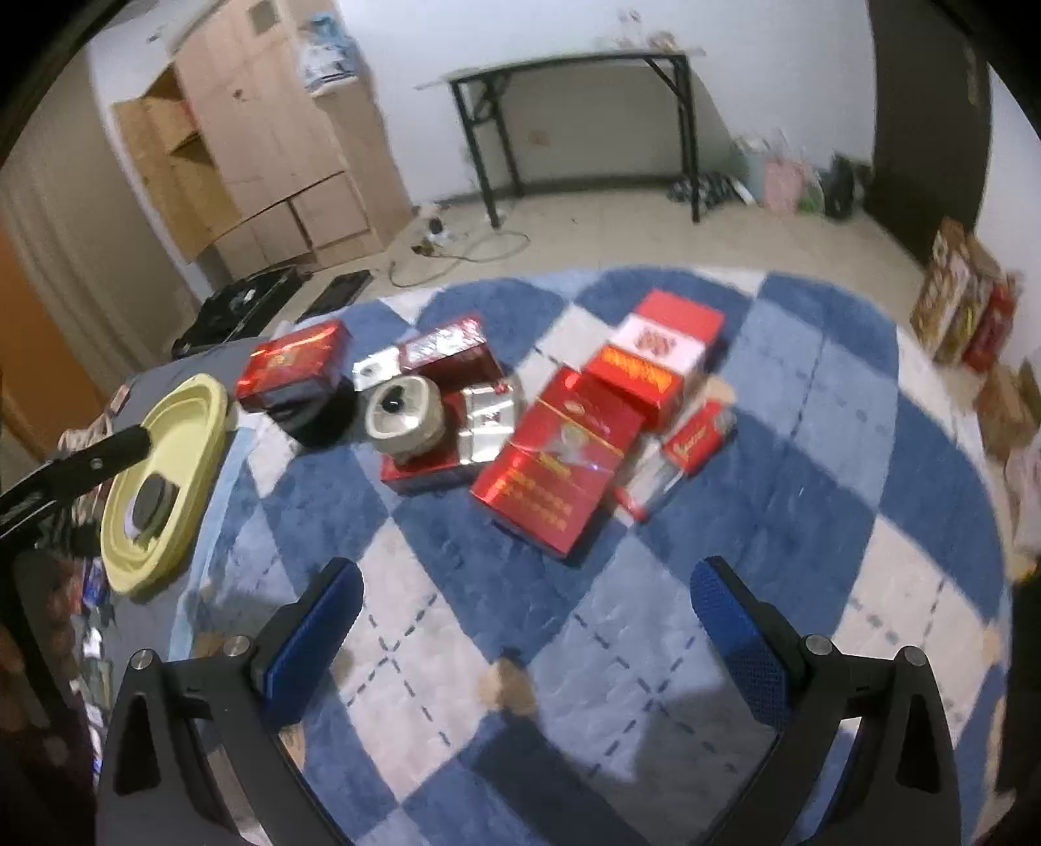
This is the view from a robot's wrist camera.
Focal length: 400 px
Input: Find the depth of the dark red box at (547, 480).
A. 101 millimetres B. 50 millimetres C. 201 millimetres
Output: C
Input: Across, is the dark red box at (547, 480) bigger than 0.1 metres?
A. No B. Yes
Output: A
